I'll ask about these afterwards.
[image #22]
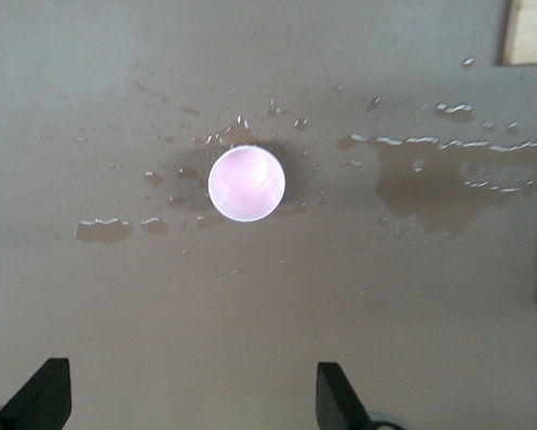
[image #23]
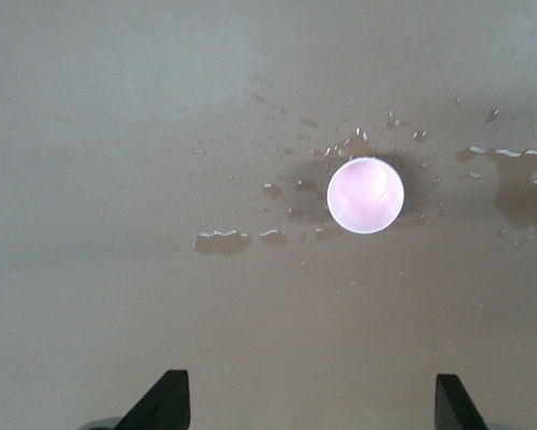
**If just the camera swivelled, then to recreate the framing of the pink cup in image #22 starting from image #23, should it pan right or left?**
Right

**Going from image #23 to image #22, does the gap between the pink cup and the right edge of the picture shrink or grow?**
Grow

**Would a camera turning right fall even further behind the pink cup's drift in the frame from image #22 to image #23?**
No

